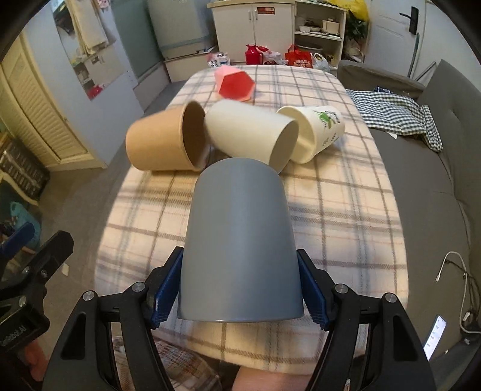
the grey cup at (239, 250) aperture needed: 6.1 centimeters
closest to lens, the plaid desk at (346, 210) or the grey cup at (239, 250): The grey cup
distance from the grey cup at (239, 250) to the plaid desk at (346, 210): 16.2 centimeters
